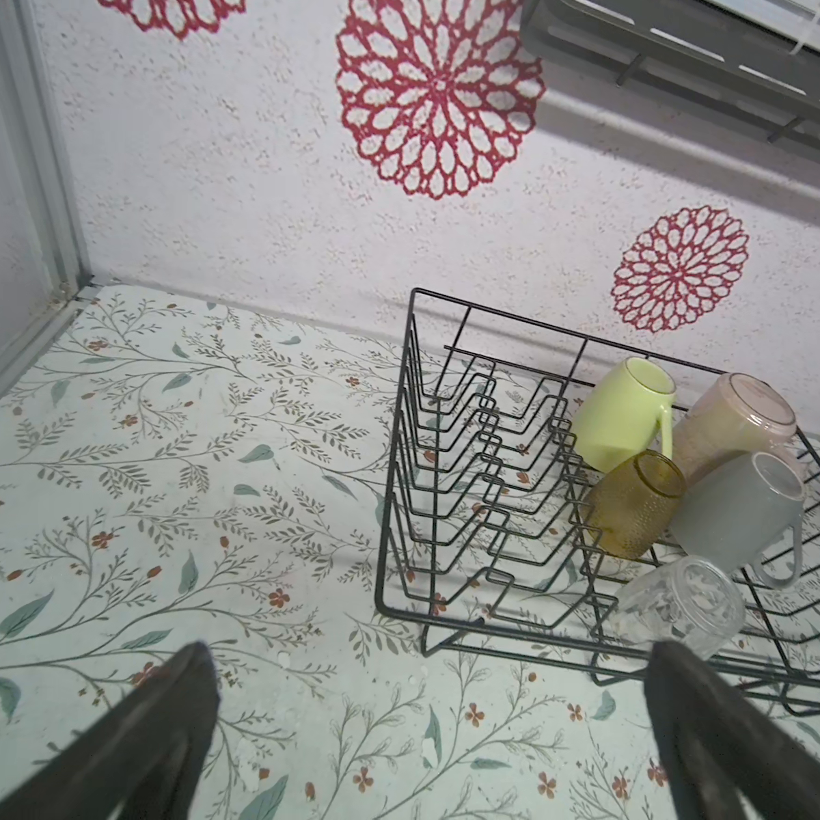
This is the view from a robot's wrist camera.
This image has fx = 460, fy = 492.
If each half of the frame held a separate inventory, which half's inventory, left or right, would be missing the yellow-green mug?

Left.

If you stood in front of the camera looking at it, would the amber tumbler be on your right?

No.

